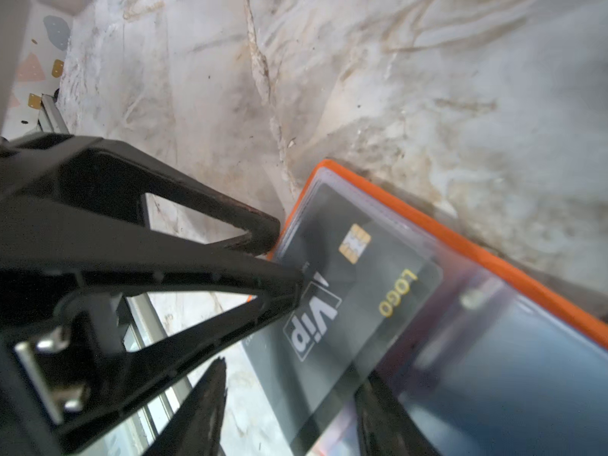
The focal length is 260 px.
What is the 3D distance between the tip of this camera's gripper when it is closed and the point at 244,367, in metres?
0.06

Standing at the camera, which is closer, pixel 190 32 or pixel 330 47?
pixel 330 47

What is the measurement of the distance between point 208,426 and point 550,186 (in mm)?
118

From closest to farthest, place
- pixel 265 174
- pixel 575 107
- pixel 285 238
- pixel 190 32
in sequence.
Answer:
pixel 575 107
pixel 285 238
pixel 265 174
pixel 190 32

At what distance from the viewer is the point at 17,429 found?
0.187 ft

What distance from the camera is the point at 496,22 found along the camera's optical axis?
8.4 cm

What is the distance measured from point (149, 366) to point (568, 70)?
14.8 cm

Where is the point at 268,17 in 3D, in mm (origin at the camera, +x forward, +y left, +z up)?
(134, 20, 105)

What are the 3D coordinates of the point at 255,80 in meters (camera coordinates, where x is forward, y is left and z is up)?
(0.138, 0.027, 0.076)

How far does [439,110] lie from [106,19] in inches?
13.39

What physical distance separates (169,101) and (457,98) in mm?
185

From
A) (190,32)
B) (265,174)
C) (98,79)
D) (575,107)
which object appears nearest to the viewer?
(575,107)

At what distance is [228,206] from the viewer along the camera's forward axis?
0.11 m

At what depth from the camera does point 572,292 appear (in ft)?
0.24

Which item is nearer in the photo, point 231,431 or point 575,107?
point 575,107

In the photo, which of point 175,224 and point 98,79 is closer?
point 175,224

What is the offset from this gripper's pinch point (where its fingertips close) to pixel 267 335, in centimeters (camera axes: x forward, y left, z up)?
(1.9, 1.0, 0.5)

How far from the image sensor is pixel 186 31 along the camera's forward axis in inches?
6.88

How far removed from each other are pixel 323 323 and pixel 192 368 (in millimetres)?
47

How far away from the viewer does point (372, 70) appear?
10.5 centimetres

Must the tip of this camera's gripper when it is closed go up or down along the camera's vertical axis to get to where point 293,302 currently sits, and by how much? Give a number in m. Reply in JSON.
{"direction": "up", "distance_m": 0.024}

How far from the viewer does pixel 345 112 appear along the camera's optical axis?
0.11m

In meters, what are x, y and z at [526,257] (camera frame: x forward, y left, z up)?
(0.080, -0.066, -0.008)

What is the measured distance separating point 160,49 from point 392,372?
0.25 metres

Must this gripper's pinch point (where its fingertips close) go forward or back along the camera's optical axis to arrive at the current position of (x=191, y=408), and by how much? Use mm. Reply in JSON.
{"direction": "back", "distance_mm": 27}

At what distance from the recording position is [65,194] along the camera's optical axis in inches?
3.01

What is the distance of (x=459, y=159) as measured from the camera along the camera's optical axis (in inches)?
3.49
